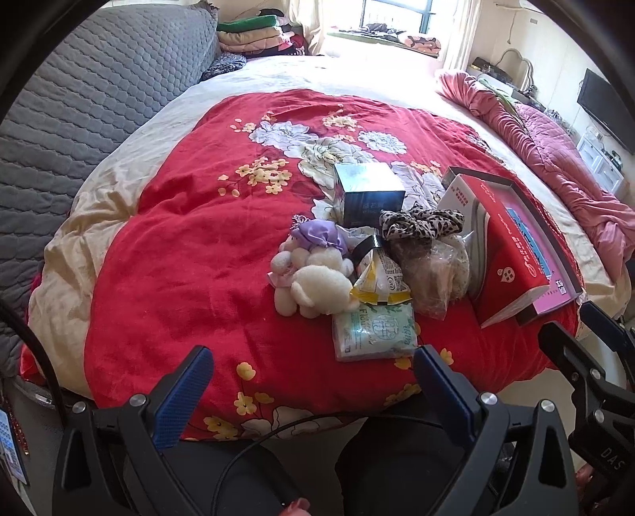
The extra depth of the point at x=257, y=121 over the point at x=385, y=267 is 10 inches.
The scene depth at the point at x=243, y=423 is 7 inches.
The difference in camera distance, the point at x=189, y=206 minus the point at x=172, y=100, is -12 inches.
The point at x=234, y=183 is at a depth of 13 inches.
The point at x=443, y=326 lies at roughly 9 inches from the camera.
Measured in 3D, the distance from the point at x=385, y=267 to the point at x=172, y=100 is 39 inches.
